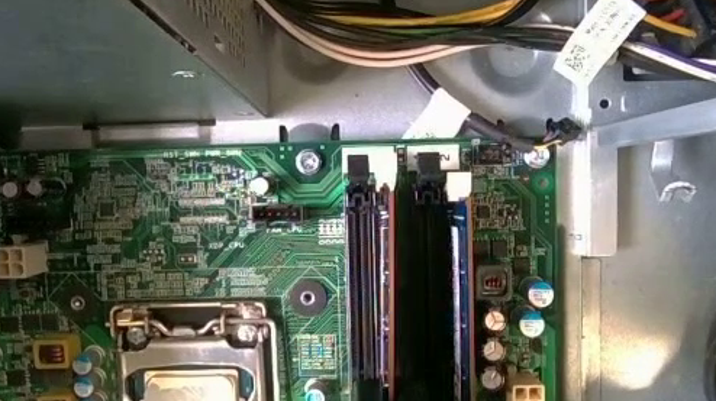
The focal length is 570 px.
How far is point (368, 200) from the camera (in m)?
0.17
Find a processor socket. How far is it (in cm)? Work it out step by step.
Location: (196, 362)
Edges: (121, 396), (276, 380)
Apparent span = √((276 − 121)² + (396 − 380)²) = 156 px
True span ≈ 5.0 cm
Depth = focal length × true span / apparent span = 570 × 5.0 / 156 = 18.3 cm
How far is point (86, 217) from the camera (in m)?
0.18
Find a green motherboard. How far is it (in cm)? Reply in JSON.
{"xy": [48, 277], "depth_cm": 18.4}
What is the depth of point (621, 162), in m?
0.20
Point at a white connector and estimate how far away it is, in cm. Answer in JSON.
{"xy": [13, 261], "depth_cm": 17.3}
